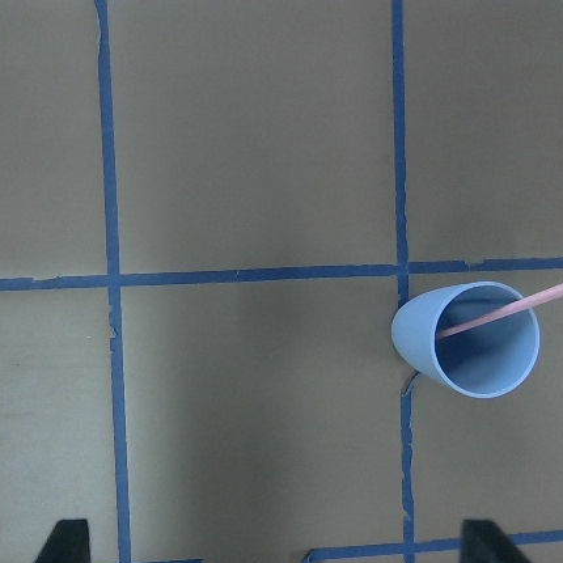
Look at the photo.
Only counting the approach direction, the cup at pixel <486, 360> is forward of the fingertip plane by 29.6 cm.
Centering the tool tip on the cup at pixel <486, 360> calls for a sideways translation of 18.2 cm to the right.
